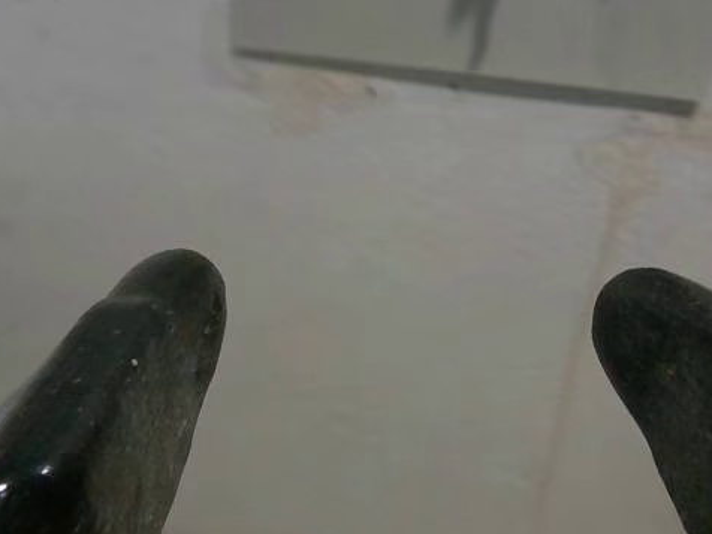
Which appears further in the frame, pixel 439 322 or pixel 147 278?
pixel 439 322

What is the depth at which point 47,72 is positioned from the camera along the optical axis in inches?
16.08

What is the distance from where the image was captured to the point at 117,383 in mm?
66

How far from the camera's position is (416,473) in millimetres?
536

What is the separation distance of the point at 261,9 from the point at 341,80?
65 millimetres

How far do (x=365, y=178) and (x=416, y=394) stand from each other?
187 mm

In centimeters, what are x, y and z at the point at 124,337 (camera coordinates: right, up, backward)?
(-2.7, -0.8, -7.2)

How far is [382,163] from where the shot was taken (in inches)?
15.94

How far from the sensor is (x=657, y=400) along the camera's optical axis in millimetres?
85

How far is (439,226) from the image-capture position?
0.421 meters

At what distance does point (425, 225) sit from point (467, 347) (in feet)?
0.352

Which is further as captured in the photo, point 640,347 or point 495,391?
point 495,391

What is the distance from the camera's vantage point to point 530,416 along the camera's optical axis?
48.7 cm

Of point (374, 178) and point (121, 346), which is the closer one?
point (121, 346)

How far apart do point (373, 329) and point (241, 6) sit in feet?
0.813

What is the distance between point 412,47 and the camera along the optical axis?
1.191 feet

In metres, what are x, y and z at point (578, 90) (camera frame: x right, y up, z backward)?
(0.136, 0.108, -0.361)

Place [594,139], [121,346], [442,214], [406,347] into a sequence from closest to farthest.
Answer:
[121,346] < [594,139] < [442,214] < [406,347]

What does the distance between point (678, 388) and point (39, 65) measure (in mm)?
443

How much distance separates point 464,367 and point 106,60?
338 millimetres

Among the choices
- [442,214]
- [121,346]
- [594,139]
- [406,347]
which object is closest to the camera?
[121,346]

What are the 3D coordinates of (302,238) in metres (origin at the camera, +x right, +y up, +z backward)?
(-0.038, 0.021, -0.441)

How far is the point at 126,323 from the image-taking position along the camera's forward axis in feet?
0.245
